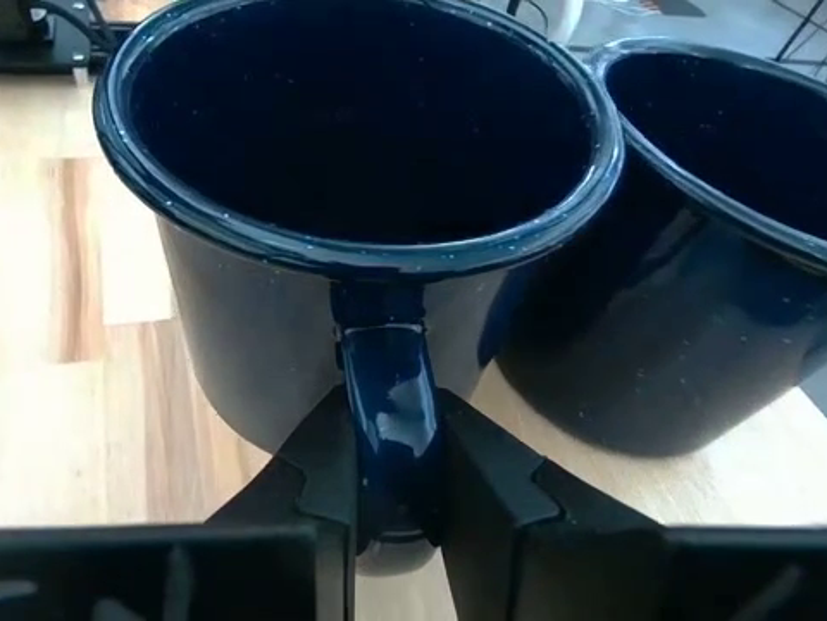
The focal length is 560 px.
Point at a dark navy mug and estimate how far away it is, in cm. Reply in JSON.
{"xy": [364, 145], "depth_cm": 16.8}
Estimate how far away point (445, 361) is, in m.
0.113
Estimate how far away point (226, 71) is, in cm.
14.2
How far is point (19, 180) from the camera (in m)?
0.420
